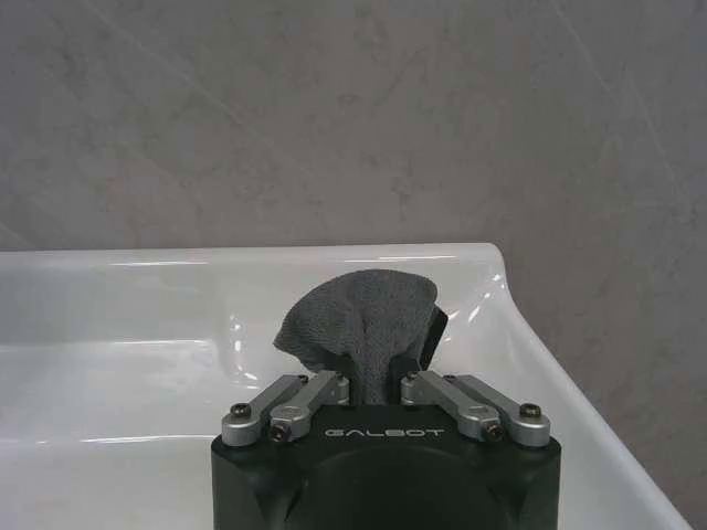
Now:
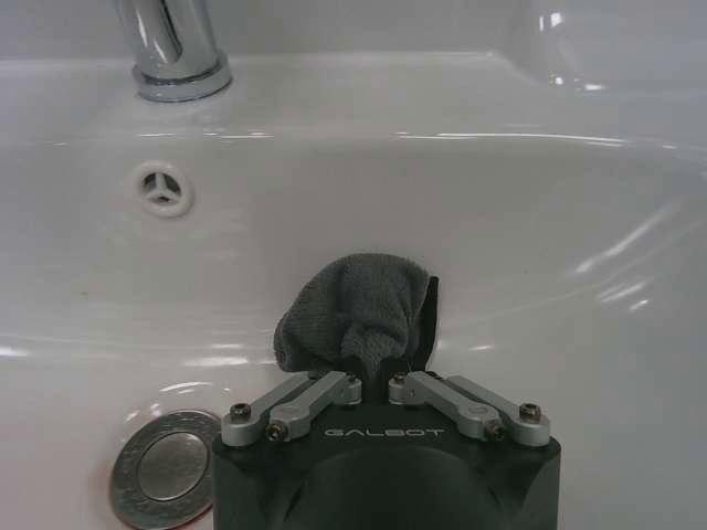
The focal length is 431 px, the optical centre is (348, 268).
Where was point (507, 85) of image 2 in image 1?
[193, 393]
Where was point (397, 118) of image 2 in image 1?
[101, 429]
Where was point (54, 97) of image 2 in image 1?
out of view
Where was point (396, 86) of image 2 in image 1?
[112, 397]
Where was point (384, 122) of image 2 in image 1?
[91, 432]
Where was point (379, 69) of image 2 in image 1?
[108, 379]
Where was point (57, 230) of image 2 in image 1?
out of view
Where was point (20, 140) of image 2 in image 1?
out of view
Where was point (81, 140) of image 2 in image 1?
out of view
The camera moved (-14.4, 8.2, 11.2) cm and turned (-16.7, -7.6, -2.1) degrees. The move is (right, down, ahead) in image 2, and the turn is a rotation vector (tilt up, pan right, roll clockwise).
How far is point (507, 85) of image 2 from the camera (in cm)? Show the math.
Same point in image 1: (193, 393)
Lens distortion: small
Without the rotation = (193, 393) rotated by (16.7, 7.6, 2.1) degrees = (258, 257)
Shift in x = 258 − 507 = -249 px
Pixels from centre = 258 − 348 = -90 px
Depth = (focal length × move right − pixels from centre × move ahead) ÷ shift = (431 × (-14.4) − (-90) × 11.2) ÷ (-249) = (-6206.4 − (-1008)) ÷ (-249) = -5198.4 ÷ (-249) = 20.9 cm
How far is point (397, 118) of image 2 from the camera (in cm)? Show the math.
Same point in image 1: (101, 429)
Lens distortion: small
Without the rotation = (101, 429) rotated by (16.7, 7.6, 2.1) degrees = (181, 284)
Shift in x = 181 − 397 = -216 px
Pixels from centre = 181 − 348 = -167 px
Depth = (focal length × move right − pixels from centre × move ahead) ÷ shift = (431 × (-14.4) − (-167) × 11.2) ÷ (-216) = (-6206.4 − (-1870.4)) ÷ (-216) = -4336 ÷ (-216) = 20.1 cm
